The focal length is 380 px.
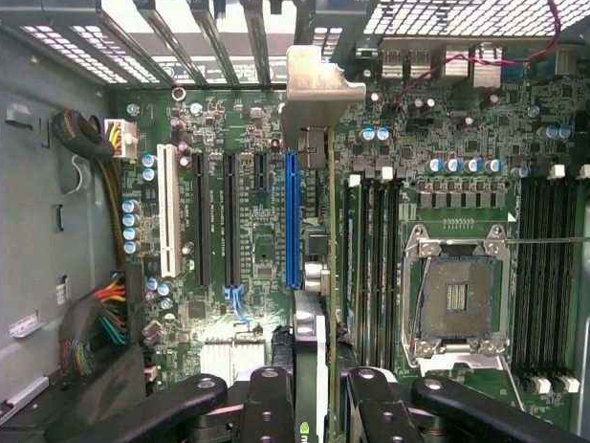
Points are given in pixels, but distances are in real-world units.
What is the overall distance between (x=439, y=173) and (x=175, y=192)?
0.586ft

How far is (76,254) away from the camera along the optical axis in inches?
8.31

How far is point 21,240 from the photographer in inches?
6.62

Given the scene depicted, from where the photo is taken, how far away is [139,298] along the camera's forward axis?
9.69 inches

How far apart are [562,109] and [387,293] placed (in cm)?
17.5

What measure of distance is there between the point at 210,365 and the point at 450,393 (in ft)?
0.65

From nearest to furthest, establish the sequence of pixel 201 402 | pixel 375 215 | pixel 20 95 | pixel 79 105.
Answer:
pixel 201 402 → pixel 20 95 → pixel 79 105 → pixel 375 215

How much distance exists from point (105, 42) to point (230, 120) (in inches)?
3.66

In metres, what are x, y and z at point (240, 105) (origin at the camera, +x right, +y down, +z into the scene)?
(-0.036, -0.077, 0.251)

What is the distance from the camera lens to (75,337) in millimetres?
190

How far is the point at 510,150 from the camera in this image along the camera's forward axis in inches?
10.21

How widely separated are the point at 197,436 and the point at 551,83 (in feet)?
0.97

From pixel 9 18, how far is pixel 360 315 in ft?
0.80

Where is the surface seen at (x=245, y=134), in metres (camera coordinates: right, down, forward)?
(-0.033, -0.058, 0.253)

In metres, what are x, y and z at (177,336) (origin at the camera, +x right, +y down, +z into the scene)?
(-0.082, 0.081, 0.261)

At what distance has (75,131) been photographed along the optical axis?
0.19m

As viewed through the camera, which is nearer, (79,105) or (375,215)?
(79,105)

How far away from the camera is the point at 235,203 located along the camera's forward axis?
252mm

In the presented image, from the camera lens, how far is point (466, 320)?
0.871ft

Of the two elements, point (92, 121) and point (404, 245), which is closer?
point (92, 121)

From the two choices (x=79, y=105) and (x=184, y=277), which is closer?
(x=79, y=105)

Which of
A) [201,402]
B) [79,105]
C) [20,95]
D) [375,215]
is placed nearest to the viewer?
[201,402]

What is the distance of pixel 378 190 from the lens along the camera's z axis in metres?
0.26
